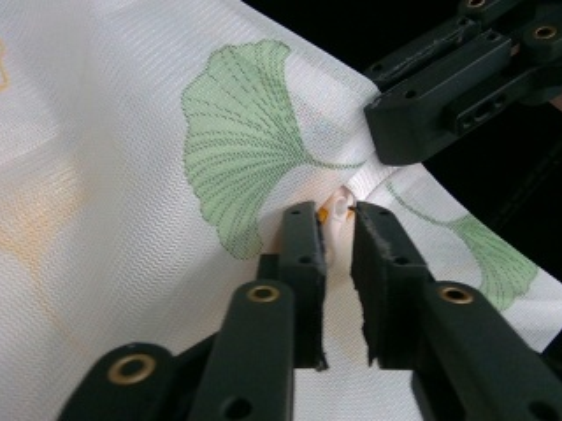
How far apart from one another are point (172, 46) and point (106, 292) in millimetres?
76

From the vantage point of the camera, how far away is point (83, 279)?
0.105m

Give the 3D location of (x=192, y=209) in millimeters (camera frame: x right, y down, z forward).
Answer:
(-27, 0, 118)

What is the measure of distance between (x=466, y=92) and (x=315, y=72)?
0.046 meters

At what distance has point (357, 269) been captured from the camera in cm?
9.5

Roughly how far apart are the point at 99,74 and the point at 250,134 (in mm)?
50

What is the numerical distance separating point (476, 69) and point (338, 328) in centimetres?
8.4

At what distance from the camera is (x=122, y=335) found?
0.327ft

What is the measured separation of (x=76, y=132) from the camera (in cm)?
11.9

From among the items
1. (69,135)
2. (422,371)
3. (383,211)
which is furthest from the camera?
(69,135)

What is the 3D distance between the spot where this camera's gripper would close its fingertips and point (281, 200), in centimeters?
2.1

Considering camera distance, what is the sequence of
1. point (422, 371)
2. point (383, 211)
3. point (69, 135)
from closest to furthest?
point (422, 371) → point (383, 211) → point (69, 135)

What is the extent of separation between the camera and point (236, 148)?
0.393ft

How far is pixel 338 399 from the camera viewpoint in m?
0.116

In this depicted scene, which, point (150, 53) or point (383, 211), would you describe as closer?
point (383, 211)

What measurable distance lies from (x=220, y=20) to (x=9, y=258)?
0.090 m

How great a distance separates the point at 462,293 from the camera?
6.6cm

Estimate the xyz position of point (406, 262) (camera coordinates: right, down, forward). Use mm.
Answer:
(25, 10, 75)

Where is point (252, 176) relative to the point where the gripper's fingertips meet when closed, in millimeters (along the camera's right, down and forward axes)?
(-25, -18, 9)

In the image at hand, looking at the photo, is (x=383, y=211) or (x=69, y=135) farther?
(x=69, y=135)

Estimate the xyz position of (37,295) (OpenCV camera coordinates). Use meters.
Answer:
(-0.061, 0.021, 0.098)

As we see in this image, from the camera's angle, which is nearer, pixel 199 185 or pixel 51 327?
pixel 51 327

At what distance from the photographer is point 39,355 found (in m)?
0.094

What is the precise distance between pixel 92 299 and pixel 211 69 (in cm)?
7.5

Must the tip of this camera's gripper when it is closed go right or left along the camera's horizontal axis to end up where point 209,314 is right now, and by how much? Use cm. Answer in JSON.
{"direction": "left", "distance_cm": 3.5}

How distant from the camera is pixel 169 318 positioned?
10.1 cm

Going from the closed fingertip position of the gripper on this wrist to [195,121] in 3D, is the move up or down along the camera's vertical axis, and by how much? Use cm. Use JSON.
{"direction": "up", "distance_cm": 3.5}
